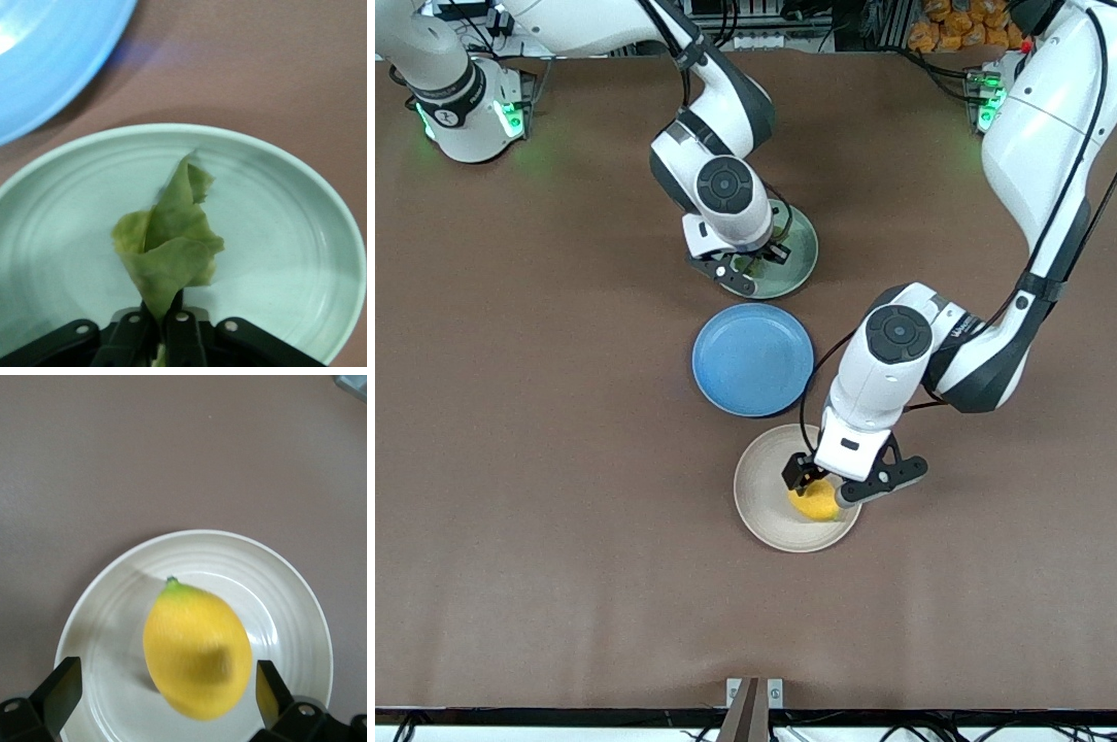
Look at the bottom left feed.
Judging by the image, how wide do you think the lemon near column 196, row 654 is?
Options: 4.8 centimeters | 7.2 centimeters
7.2 centimeters
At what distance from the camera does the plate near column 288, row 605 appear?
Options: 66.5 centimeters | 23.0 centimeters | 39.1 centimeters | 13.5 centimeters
23.0 centimeters
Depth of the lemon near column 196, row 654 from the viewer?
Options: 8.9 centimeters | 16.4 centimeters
16.4 centimeters
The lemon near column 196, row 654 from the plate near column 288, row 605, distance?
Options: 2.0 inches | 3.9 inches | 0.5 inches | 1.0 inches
3.9 inches
